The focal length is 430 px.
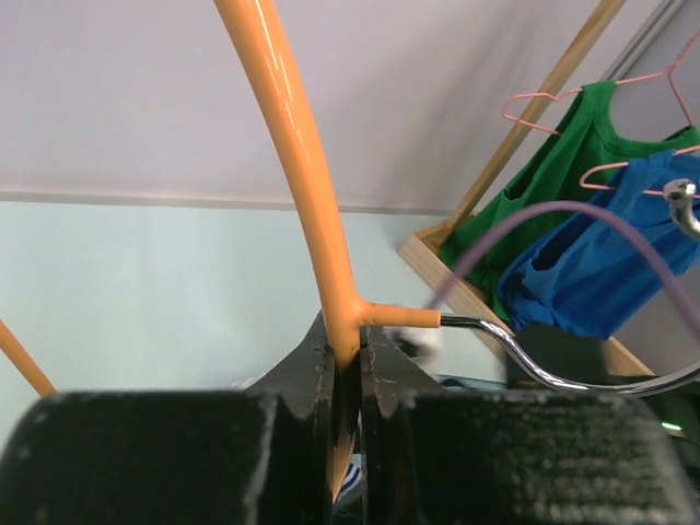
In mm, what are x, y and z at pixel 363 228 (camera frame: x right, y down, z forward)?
(20, -79, 889)

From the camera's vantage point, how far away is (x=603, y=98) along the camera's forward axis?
574 millimetres

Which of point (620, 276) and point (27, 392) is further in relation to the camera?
point (620, 276)

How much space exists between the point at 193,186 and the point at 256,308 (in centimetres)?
26.4

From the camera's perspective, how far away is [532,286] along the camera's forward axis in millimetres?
748

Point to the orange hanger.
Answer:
(316, 220)

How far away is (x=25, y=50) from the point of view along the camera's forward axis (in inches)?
20.08

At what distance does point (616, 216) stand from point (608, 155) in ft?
0.362

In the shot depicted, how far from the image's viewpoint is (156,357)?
55.4 centimetres

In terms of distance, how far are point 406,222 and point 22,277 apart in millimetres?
695

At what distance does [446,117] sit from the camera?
0.844 metres

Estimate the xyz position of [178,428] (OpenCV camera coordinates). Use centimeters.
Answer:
(-1.4, 1.3, 3.3)

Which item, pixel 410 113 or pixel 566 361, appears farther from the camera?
pixel 410 113

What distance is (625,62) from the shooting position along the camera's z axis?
866mm

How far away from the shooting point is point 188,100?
62.9cm

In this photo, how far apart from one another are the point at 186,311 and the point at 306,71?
40.7 cm

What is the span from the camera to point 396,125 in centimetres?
81.3

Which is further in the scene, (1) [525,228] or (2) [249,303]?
(1) [525,228]
